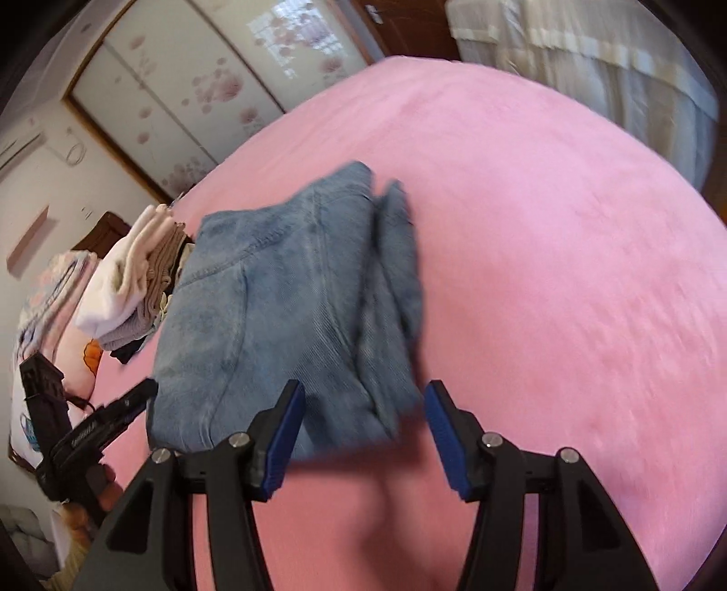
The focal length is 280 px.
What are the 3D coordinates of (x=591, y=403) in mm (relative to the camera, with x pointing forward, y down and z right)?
(99, 44, 112)

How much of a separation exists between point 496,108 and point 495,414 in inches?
14.29

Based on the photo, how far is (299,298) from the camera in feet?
0.609

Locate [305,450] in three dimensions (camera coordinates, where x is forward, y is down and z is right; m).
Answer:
(0.141, 0.077, -0.033)

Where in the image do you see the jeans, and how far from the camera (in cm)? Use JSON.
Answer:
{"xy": [282, 309], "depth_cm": 18.9}

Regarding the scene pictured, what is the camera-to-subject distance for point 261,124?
1.609m

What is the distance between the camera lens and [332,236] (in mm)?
199

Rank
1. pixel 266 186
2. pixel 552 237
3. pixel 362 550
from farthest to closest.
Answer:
pixel 266 186 → pixel 552 237 → pixel 362 550

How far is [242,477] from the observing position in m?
0.062

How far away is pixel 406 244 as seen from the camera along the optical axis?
0.666ft

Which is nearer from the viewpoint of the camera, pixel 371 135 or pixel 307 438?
pixel 307 438

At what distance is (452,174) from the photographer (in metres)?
0.230

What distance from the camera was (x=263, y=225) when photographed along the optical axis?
256 mm

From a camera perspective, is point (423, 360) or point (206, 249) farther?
point (206, 249)

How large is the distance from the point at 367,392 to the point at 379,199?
0.173 metres

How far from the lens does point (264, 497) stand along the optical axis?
0.061 m

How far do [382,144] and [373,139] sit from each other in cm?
3.8

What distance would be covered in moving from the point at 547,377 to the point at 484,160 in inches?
8.16
